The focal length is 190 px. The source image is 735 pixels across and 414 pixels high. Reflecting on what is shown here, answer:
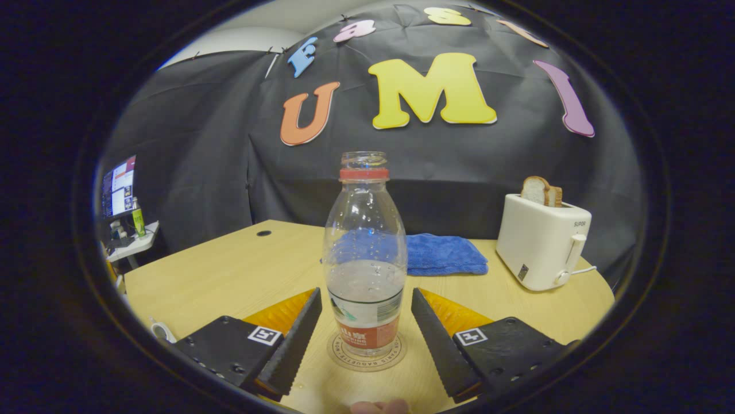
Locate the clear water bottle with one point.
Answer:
(363, 253)

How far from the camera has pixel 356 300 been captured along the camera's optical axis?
123 millimetres

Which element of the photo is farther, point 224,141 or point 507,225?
point 224,141

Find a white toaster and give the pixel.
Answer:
(540, 241)

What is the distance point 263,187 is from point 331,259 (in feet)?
2.420

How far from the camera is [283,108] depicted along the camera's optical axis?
0.625 m

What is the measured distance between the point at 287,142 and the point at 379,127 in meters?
0.367

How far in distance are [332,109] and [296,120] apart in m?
0.160

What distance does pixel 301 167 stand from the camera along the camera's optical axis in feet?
2.139

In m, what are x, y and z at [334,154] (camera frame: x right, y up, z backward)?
(-0.105, 0.282, -0.622)

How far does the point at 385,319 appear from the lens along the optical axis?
134 millimetres

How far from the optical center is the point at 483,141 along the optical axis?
40.6 cm

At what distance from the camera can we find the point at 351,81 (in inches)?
21.01

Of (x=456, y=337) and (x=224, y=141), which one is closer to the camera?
(x=456, y=337)

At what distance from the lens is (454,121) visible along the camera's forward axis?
1.398ft

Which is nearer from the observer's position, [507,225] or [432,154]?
[507,225]

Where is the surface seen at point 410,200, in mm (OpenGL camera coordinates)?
(141, 84, -567)

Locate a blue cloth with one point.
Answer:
[442, 253]

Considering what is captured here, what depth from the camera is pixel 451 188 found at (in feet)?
1.638

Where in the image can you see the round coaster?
(344, 357)

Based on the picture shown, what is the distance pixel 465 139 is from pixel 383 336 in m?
0.552
